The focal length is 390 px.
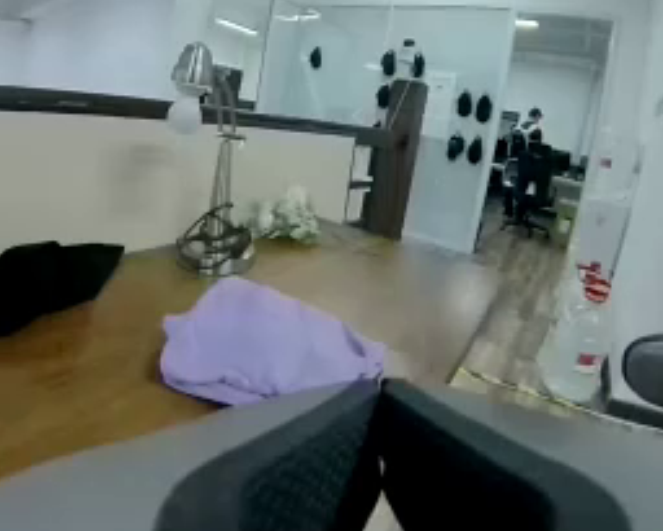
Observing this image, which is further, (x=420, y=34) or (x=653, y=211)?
(x=420, y=34)

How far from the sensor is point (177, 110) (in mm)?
505

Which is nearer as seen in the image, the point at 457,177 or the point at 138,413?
the point at 138,413

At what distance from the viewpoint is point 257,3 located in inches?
142.31

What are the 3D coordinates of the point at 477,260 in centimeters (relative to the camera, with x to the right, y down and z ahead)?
(134.2, -2.3, 346.1)

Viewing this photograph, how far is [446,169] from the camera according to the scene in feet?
11.585

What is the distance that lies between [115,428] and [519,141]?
15.893ft

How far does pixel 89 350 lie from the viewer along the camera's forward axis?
17.41 inches

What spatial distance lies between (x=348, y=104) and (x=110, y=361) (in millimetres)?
3933

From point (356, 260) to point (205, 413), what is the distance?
536 mm

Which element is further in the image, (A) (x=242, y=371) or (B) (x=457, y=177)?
(B) (x=457, y=177)

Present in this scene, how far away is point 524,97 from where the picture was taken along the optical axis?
397.9 cm

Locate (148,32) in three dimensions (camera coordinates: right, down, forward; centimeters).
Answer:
(-173.5, -206.2, 303.8)

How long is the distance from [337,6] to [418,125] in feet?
9.446

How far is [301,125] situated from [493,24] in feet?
10.109

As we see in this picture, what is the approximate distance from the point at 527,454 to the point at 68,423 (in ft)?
1.341

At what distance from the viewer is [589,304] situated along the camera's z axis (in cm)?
152.9

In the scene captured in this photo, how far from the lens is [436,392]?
102mm

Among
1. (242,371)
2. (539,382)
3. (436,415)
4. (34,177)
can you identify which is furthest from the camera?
(539,382)

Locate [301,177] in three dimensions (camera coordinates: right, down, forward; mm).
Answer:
(-87, -247, 1083)

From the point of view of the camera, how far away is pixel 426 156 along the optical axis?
359.4cm

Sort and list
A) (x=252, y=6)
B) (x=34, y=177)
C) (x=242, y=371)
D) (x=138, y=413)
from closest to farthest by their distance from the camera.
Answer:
(x=138, y=413) < (x=242, y=371) < (x=34, y=177) < (x=252, y=6)

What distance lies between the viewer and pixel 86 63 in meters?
3.645
